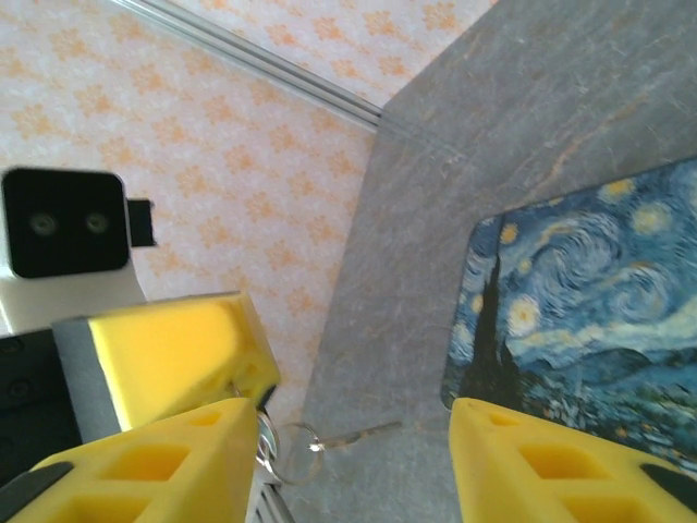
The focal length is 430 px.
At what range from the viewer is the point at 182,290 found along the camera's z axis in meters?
0.720

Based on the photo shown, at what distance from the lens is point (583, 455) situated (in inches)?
2.71

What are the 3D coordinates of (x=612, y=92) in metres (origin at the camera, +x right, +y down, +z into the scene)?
(0.196, -0.125, 0.318)

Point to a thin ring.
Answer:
(296,449)

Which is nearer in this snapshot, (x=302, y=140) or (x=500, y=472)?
(x=500, y=472)

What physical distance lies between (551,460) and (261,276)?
0.730 meters

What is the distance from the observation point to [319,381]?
664mm

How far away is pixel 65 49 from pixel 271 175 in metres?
0.380

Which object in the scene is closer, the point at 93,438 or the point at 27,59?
the point at 93,438

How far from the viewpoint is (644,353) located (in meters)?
0.166

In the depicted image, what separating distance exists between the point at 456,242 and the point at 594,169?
15.8 cm

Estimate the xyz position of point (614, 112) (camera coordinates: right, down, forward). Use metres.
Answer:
(0.193, -0.107, 0.311)

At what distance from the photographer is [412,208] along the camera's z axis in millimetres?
564

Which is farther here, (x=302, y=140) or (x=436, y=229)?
(x=302, y=140)

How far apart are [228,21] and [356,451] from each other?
2.349ft

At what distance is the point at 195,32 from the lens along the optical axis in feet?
2.434

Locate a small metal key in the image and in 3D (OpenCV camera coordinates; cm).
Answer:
(355, 438), at (0.3, 21.2, 49.9)

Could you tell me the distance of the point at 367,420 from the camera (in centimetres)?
49.3

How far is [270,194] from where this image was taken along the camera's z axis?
0.794 metres
